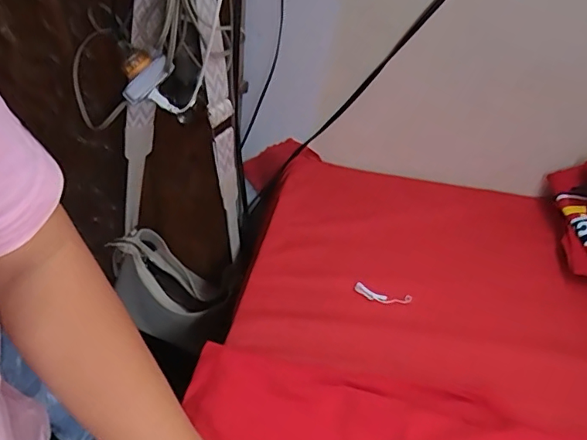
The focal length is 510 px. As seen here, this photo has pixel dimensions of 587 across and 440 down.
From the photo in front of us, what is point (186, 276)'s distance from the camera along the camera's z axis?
868mm

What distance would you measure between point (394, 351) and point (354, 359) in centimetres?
4.9

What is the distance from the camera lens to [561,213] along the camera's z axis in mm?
748

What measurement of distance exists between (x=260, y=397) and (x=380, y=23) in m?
0.462

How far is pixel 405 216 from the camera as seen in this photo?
0.767 metres

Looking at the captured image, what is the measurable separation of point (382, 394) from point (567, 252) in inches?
14.11

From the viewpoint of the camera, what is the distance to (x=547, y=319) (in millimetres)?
629

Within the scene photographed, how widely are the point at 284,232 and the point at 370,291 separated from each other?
16.8 centimetres

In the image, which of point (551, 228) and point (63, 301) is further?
point (551, 228)

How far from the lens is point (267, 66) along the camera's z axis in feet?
2.387

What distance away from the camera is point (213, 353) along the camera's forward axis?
543 millimetres

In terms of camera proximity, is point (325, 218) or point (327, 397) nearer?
point (327, 397)

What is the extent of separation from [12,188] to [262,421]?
12.79 inches

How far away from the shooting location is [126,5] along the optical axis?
0.590 metres

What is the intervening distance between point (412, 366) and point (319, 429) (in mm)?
135

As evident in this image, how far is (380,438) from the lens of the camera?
0.481m

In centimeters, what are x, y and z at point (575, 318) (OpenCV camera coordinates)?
(34.7, 12.1, 63.1)

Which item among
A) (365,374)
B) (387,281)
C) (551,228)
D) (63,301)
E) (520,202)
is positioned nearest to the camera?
(63,301)

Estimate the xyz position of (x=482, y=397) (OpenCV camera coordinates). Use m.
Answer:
(0.195, 0.184, 0.526)

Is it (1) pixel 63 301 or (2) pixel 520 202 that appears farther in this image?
(2) pixel 520 202

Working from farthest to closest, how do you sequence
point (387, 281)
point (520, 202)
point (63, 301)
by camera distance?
point (520, 202), point (387, 281), point (63, 301)

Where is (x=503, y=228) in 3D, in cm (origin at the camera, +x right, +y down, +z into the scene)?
(30.2, 1.2, 73.6)

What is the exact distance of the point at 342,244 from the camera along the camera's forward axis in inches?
28.70
